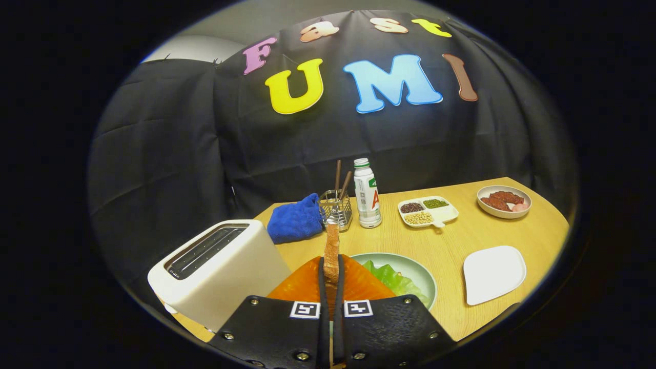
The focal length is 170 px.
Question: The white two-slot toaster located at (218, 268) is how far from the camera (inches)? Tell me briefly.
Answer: The white two-slot toaster located at (218, 268) sits about 4.8 in away.

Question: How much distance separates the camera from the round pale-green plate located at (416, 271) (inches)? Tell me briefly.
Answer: About 8.7 in.

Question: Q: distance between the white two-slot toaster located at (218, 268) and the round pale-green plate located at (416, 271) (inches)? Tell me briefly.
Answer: Estimated: 11.0 in.

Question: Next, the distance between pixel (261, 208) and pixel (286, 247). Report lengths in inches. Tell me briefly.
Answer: approx 22.2 in

